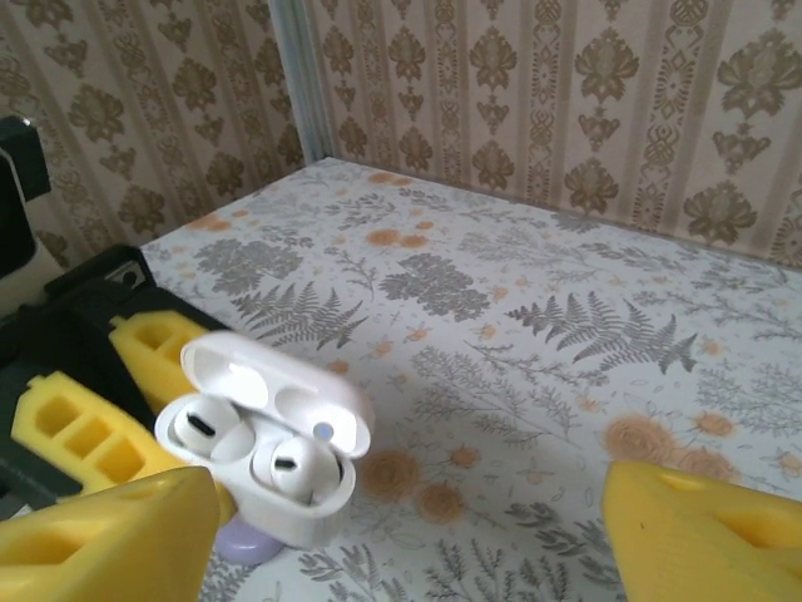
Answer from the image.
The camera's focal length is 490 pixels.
Answer right or left: which side of the white charging case at pixel 282,394 is the gripper on in the image? Answer in JSON.
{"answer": "right"}
Is rightward gripper motion going to take it toward the earbud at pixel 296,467? Answer in JSON.
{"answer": false}
